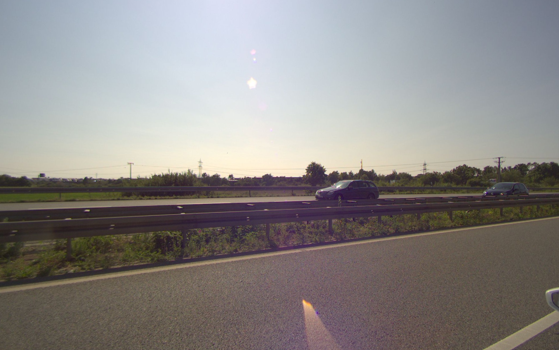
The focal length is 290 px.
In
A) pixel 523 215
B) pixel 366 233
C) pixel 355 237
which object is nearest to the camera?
pixel 355 237

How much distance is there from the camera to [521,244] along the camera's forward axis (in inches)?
263

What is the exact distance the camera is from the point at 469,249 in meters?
6.06

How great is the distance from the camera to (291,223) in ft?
27.2

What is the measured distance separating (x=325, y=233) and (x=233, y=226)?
2544 millimetres

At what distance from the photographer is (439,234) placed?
7.83 meters

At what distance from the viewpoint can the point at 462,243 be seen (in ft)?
21.8

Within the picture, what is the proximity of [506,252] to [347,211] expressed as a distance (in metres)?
3.54

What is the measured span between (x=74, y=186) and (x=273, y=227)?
15.1m

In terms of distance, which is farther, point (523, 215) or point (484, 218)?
point (523, 215)

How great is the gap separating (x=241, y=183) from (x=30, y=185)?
12.6 meters

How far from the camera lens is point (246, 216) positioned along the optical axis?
21.3ft

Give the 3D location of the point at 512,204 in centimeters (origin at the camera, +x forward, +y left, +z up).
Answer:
(1538, -1253, -153)

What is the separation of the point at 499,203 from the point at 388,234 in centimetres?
822

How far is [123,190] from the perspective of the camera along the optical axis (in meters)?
21.5

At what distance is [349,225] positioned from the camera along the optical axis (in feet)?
28.9

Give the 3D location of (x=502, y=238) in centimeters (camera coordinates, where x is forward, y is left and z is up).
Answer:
(727, -569, -155)

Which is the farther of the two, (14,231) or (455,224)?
(455,224)

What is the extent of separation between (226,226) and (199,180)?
1827 centimetres

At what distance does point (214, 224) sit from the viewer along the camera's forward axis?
607 cm

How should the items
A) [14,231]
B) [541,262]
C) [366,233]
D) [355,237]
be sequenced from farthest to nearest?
[366,233], [355,237], [541,262], [14,231]

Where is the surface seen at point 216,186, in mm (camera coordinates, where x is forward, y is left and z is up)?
(21382, 4646, -793)

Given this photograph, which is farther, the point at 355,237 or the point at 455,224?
the point at 455,224
